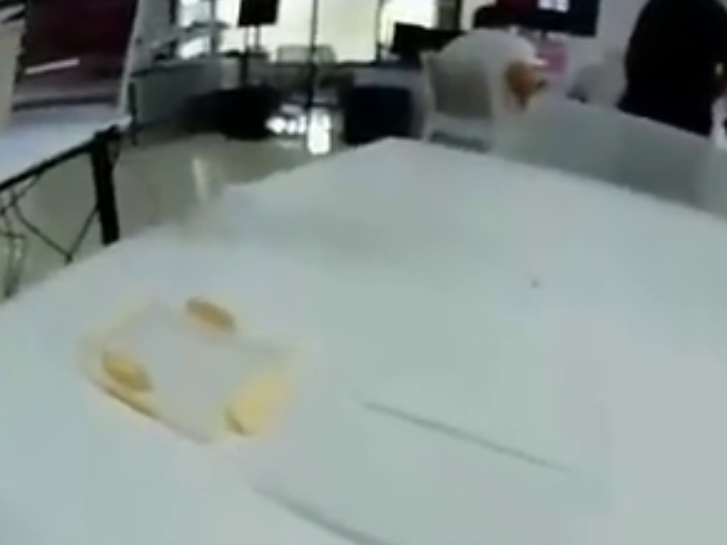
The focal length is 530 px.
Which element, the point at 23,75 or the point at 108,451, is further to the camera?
the point at 23,75

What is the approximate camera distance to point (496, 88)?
7.065ft

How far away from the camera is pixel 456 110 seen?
2.343 metres

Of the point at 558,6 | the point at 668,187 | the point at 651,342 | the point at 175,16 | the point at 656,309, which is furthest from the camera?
the point at 175,16

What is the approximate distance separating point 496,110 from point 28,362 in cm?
213.7

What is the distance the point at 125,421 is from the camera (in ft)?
1.120

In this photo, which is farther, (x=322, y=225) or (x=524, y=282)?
(x=322, y=225)

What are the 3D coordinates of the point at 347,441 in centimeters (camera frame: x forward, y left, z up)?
(33.1, 1.2, -10.9)

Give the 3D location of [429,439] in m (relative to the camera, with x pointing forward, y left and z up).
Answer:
(0.333, -0.043, -0.109)

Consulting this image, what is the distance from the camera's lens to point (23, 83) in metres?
0.721

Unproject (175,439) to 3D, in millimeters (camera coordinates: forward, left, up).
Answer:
(327, 129, -107)

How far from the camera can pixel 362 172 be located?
934mm

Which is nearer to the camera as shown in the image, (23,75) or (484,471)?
(484,471)

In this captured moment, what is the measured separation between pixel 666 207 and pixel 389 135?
3928mm

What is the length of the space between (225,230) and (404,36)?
482.4cm

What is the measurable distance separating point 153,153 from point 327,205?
4211 mm

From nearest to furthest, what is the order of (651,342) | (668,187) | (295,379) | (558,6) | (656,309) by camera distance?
(295,379) → (651,342) → (656,309) → (668,187) → (558,6)

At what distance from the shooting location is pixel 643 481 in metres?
0.292

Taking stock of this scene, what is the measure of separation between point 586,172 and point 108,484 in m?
1.077

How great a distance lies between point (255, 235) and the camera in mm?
652

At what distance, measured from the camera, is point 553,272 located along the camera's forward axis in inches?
22.85

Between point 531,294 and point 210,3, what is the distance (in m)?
5.713

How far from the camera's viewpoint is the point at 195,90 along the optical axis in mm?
4766
